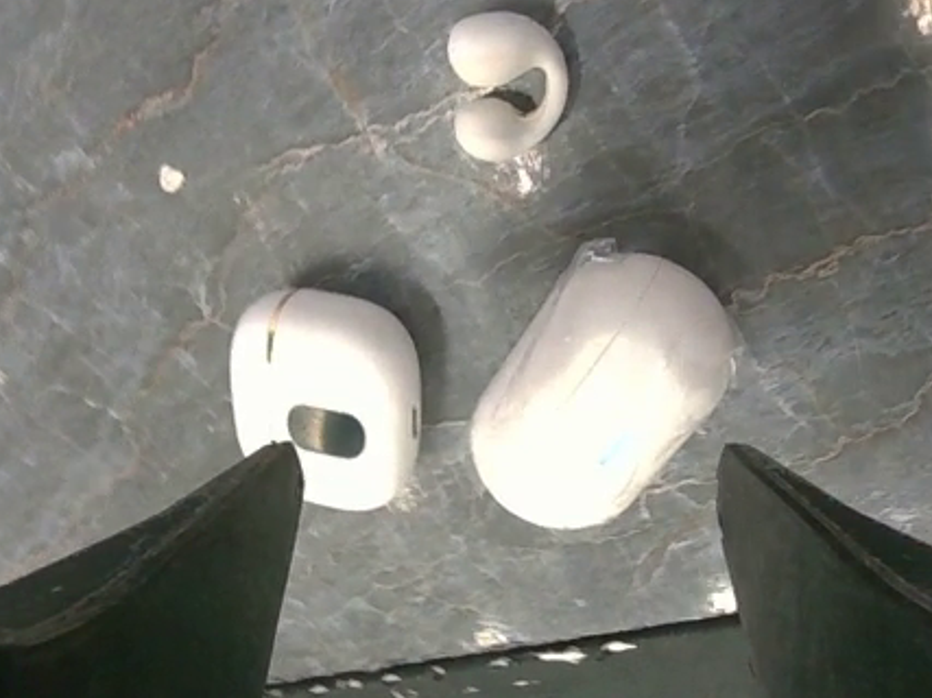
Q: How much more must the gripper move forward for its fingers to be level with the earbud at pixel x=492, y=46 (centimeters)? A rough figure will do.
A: around 6 centimetres
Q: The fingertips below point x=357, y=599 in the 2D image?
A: no
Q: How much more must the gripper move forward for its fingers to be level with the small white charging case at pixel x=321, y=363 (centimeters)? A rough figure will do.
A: around 4 centimetres
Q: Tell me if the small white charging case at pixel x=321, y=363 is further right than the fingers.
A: no
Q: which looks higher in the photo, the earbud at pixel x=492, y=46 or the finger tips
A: the earbud at pixel x=492, y=46
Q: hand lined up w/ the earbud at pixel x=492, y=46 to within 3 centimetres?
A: no
